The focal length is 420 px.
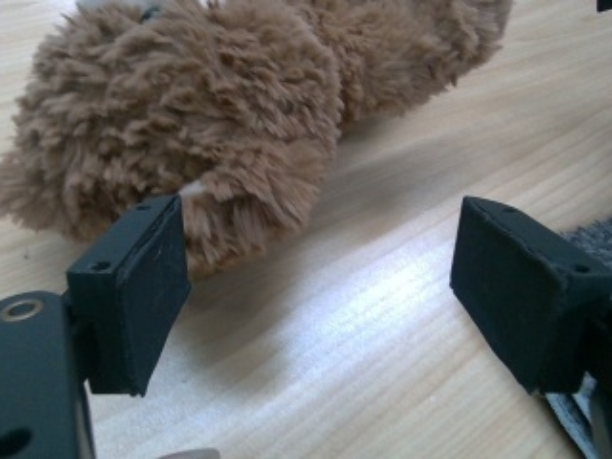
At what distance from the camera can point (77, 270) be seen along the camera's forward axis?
0.070m

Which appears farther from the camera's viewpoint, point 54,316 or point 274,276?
point 274,276

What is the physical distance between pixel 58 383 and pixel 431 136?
270mm

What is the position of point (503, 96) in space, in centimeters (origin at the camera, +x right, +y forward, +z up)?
(15.0, 31.7, 10.1)

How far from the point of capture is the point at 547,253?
3.06 inches

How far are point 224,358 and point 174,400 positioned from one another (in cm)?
2.6

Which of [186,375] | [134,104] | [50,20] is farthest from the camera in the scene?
[50,20]

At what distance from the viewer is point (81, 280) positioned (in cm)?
7.0

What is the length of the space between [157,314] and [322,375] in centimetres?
11.2

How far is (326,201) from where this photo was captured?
0.241 metres

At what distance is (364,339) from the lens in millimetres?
193

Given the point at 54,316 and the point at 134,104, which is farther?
the point at 134,104

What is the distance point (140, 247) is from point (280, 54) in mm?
92

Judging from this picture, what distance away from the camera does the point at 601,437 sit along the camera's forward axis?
0.067 meters

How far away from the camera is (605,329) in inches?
2.82

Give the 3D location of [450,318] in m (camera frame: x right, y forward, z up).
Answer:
(0.070, 0.203, -0.043)

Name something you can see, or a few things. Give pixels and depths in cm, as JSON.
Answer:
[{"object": "bear", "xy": [205, 115], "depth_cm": 13.3}]

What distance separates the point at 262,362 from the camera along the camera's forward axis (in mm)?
183
